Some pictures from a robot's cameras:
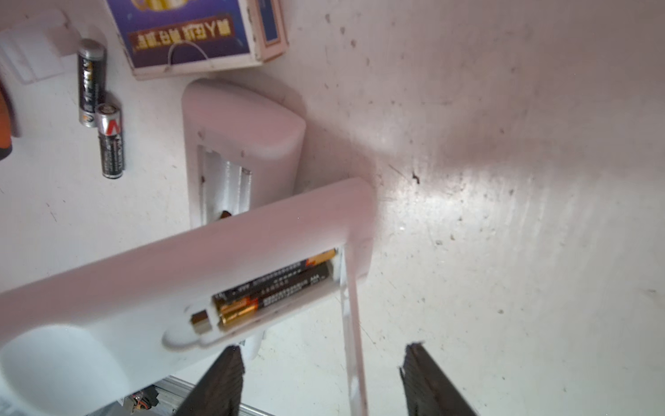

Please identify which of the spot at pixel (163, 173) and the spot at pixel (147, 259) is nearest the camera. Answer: The nearer one is the spot at pixel (147, 259).
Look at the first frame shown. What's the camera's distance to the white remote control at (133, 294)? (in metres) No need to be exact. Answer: The white remote control at (133, 294) sits about 0.09 metres away.
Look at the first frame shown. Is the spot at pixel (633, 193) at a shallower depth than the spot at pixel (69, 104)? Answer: Yes.
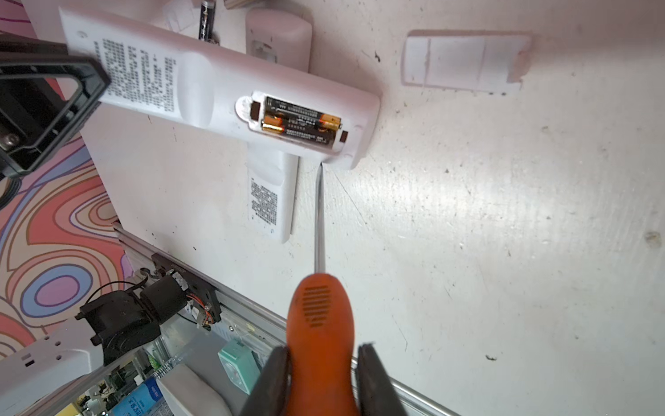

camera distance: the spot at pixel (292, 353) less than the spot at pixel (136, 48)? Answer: Yes.
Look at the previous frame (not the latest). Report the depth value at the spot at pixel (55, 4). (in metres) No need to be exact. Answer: It's 0.13 metres away.
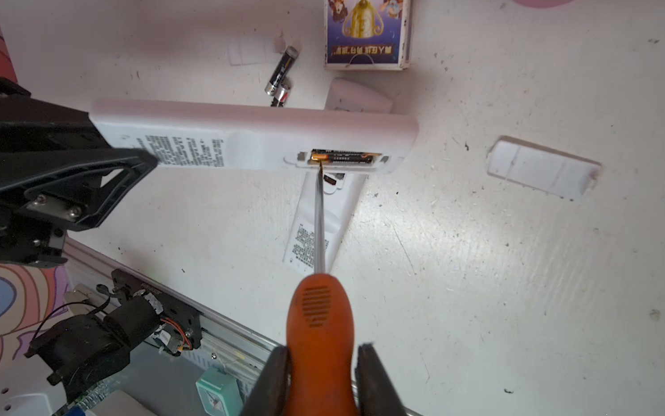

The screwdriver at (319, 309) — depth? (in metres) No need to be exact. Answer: The depth is 0.10 metres.
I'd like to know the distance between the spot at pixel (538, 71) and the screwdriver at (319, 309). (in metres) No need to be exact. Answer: 0.19 metres
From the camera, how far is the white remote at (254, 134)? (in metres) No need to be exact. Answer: 0.16 metres or so.
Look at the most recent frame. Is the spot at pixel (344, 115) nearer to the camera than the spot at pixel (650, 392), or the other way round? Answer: The spot at pixel (344, 115) is closest.
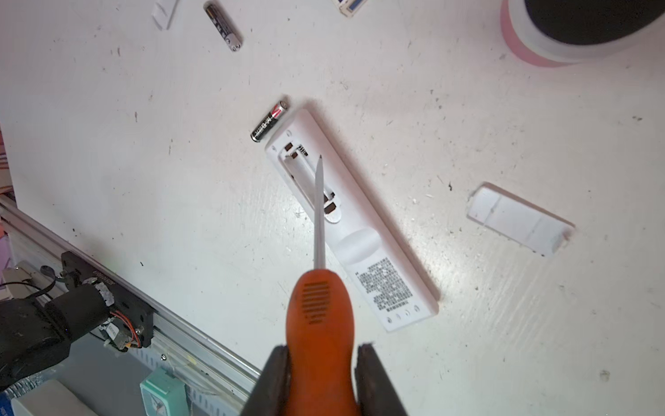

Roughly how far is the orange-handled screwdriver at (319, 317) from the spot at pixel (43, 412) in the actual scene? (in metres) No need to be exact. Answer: About 0.82 metres.
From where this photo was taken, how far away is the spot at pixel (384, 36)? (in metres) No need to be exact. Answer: I'd say 0.20 metres.
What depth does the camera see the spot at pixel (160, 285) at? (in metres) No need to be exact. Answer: That's 0.40 metres.
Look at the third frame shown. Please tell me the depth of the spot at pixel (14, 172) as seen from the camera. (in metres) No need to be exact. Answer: Estimated at 0.15 metres.
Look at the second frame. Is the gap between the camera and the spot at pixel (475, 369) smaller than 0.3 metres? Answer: Yes.
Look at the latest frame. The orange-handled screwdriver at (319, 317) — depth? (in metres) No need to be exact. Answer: Approximately 0.09 metres.
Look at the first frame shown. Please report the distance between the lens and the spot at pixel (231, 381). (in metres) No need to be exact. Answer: 0.09 metres from the camera.
